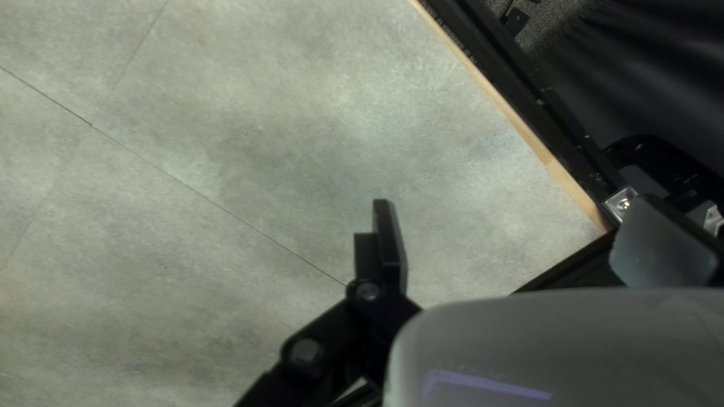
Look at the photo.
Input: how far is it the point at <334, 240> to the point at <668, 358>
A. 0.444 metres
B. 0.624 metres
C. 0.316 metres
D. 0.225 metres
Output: D
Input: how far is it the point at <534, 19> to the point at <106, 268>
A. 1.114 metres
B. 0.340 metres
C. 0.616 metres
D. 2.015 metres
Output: A
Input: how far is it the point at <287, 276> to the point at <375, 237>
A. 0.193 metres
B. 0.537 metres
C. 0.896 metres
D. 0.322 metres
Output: A
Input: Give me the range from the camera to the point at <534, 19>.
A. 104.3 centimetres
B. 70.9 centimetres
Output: A
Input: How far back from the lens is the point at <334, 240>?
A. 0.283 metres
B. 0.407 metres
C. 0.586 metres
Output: A
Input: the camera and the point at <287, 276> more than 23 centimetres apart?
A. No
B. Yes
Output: B
